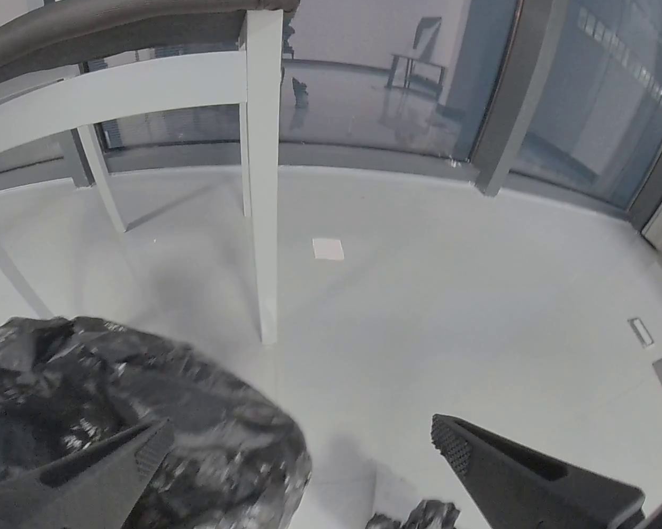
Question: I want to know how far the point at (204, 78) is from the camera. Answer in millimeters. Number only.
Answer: 170

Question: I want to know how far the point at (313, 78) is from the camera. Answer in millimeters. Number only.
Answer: 798

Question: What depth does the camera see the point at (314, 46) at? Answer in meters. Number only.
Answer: 0.730

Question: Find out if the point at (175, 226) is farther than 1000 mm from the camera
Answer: no

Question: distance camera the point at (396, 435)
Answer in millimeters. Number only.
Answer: 348

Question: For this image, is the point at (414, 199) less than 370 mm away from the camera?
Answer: no

